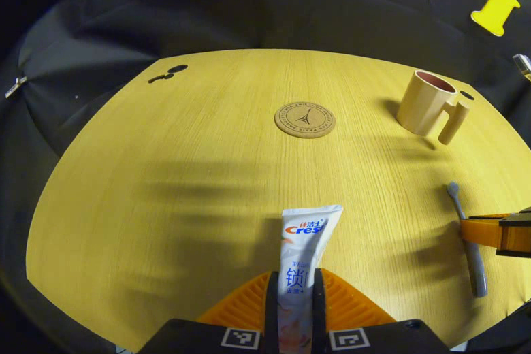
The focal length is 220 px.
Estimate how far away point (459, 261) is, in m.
0.19
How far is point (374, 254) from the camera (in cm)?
20.1
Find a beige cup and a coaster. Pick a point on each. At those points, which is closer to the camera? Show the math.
Beige cup: at (430, 99), depth ≈ 26.7 cm
Coaster: at (303, 118), depth ≈ 32.7 cm
Comparison: 26.7 < 32.7
Closer to the camera: beige cup
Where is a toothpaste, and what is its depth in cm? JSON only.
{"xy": [309, 223], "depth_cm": 13.8}
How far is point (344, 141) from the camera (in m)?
0.30
